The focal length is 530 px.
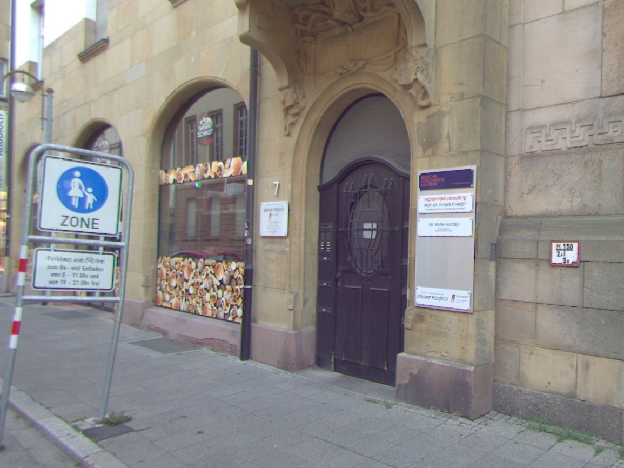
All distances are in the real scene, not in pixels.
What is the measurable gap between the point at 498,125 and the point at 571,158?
75 centimetres

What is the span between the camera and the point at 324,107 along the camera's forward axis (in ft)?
20.2

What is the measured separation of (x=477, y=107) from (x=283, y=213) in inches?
112

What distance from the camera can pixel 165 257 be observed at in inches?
366

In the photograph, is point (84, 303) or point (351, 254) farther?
point (84, 303)

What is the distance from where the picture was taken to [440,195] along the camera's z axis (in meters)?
4.63

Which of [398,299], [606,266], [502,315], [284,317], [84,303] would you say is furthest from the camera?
[84,303]

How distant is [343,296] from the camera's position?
615cm

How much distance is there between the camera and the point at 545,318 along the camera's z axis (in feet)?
13.4

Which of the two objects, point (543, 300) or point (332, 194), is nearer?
point (543, 300)

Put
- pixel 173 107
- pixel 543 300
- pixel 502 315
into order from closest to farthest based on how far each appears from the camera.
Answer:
1. pixel 543 300
2. pixel 502 315
3. pixel 173 107

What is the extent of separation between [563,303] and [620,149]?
122 cm

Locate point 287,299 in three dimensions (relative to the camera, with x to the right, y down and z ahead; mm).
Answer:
(-266, 740, 6327)

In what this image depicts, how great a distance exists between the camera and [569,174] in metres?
4.09

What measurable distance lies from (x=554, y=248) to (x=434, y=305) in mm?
1142

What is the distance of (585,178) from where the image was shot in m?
3.95

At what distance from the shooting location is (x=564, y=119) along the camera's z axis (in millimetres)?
4124

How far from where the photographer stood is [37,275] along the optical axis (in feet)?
15.2

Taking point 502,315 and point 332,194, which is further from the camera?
point 332,194

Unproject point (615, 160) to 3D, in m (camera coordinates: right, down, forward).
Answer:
(2.32, -0.55, 3.79)

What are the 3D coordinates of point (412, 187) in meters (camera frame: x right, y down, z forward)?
(0.94, -0.42, 4.90)

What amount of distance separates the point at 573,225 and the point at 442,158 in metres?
1.27

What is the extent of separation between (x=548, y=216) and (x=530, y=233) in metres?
0.20
